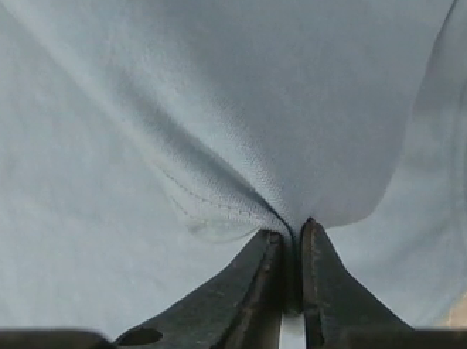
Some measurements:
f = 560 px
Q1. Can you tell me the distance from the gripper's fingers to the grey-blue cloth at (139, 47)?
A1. Estimated at 4.0 inches.

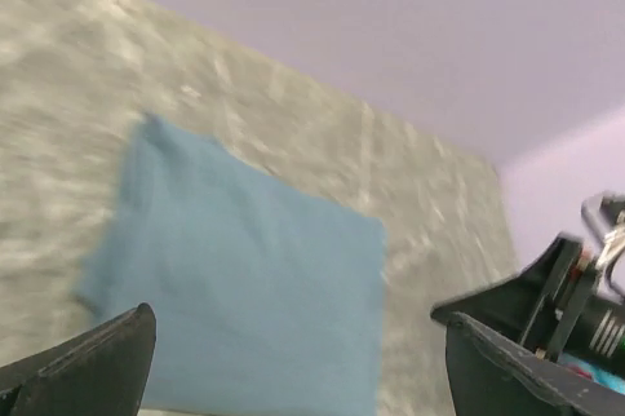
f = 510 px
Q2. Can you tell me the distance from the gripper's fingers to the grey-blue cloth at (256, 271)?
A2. Estimated at 13.2 inches.

